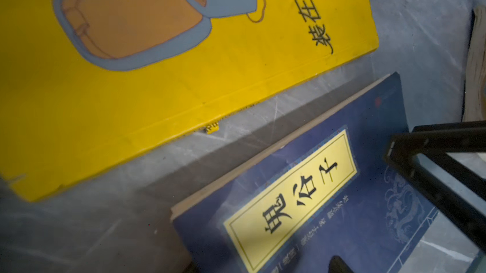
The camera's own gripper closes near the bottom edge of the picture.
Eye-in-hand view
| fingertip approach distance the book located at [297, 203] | 0.9 inches |
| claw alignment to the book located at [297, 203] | right 0.7 inches, up 0.7 inches |
